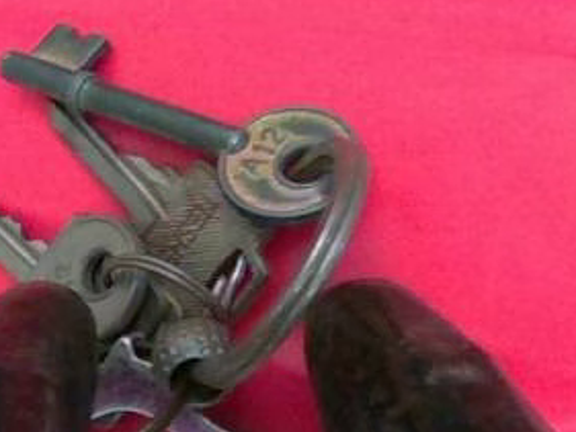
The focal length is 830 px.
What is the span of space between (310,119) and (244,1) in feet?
0.072

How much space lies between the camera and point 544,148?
10.8 centimetres

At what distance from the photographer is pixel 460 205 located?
109mm

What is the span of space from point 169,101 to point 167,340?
0.138 ft

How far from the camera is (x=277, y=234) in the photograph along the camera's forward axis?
11.7 centimetres

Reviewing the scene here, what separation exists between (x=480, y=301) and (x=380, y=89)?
0.102ft

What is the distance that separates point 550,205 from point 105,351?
0.193 feet

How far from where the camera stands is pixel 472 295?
4.25 inches

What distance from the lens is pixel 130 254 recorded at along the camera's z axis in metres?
0.113

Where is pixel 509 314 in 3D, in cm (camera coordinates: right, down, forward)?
(2.6, 1.2, 10.6)

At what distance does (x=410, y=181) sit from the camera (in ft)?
0.366

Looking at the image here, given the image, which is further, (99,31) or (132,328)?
(99,31)

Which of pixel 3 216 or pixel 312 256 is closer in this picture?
pixel 312 256

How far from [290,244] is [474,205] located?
0.080 feet

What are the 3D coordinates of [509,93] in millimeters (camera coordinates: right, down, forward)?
(27, -15, 111)

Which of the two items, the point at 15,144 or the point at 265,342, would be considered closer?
the point at 265,342

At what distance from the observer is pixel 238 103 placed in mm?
124

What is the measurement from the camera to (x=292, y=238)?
0.116 meters

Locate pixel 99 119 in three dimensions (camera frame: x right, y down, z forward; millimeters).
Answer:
(-30, -15, 132)

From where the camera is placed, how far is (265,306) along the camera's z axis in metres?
0.112

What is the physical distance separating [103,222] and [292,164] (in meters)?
0.029
